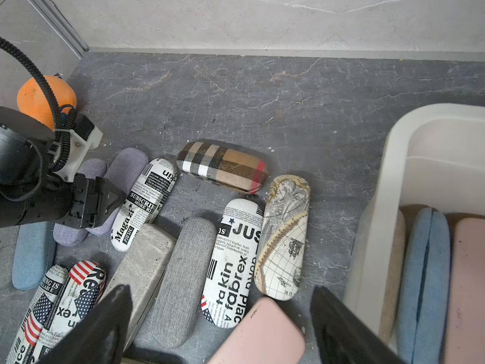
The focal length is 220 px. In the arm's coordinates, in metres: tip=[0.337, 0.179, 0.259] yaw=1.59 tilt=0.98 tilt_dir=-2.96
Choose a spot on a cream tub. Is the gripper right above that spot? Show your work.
Cream tub: pixel (400, 134)
Spot straight below the gripper: (265, 297)
Gap right in the image ~ 0.123 m
Gap up in the image ~ 0.104 m
Image right, in the arm's axes = (cos(yaw), sin(yaw)) = (cos(1.59), sin(1.59)) = (-0.019, 1.000)
Image up, in the arm's axes = (-sin(yaw), cos(yaw)) = (-1.000, -0.019)
Move = gap right * image right + gap up * image up = 0.123 * (-0.019, 1.000) + 0.104 * (-1.000, -0.019) = (-0.106, 0.121) m
Target = tip + move = (0.337, 0.179) + (-0.106, 0.121) = (0.231, 0.300) m
Length of the move = sqrt((-0.106)**2 + 0.121**2) = 0.161 m
Lined up (within 0.02 m)? 0.161 >= 0.02, so no
